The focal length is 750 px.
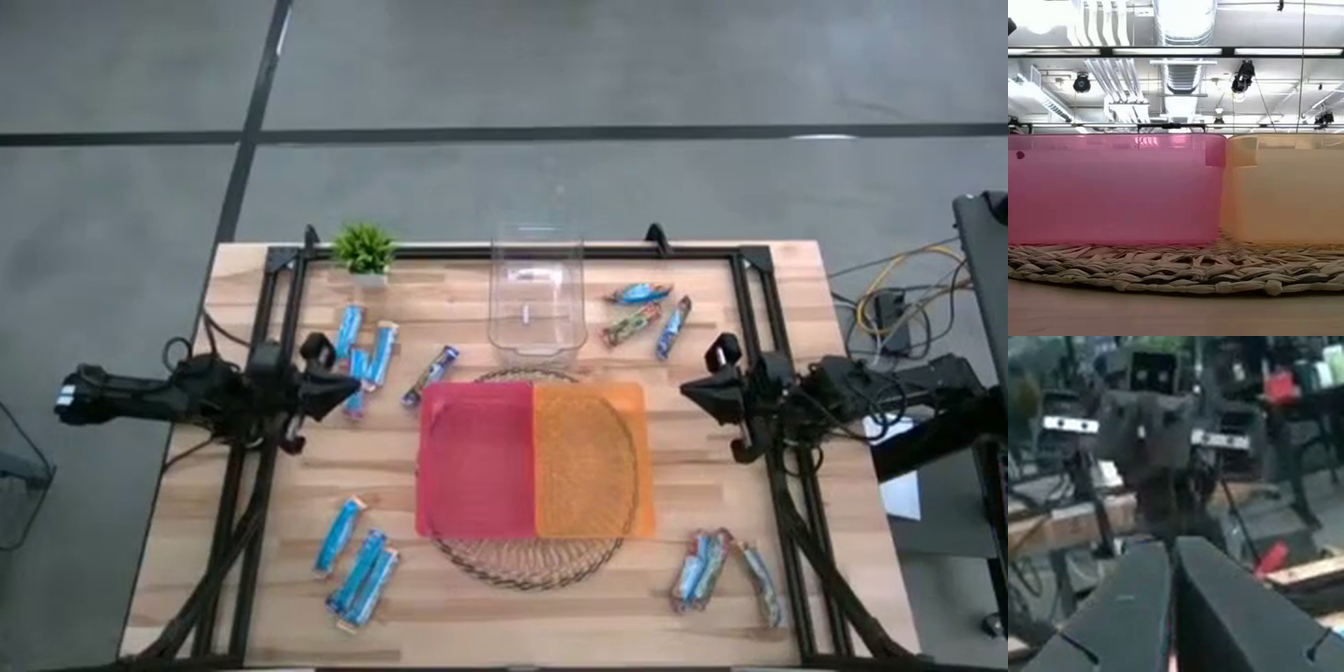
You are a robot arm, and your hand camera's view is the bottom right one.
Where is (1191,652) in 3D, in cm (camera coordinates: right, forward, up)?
(0.2, 9.3, -1.8)

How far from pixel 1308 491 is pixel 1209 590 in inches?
187.84

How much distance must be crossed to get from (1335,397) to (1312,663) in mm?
4734

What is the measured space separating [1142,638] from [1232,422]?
0.560 m

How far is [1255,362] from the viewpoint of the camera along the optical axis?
4.558 meters

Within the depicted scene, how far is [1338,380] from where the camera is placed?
4.484 meters

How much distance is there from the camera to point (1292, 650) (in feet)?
0.241

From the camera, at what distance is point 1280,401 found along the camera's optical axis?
14.961 feet

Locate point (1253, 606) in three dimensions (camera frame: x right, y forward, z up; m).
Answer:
(0.008, 0.084, -0.011)

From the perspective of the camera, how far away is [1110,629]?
0.076 meters

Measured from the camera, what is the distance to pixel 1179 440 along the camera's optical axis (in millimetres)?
583

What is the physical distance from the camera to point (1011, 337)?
4017mm

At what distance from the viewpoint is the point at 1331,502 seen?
4893mm

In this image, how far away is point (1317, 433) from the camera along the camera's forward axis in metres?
4.714

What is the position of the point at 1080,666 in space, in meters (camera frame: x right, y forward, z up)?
(-0.009, 0.068, -0.015)

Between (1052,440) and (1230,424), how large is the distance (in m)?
0.147
